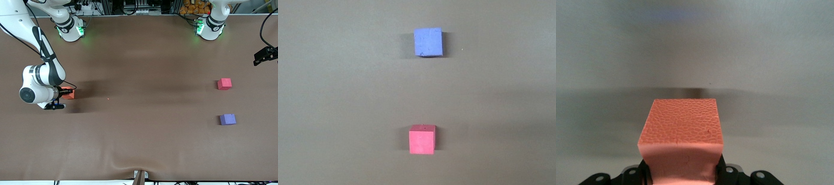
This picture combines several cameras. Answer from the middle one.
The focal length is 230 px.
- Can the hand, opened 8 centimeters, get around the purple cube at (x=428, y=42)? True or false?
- True
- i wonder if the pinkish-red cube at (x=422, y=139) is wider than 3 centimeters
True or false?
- True
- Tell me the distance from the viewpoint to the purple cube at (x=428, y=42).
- 51.7 centimeters, roughly.
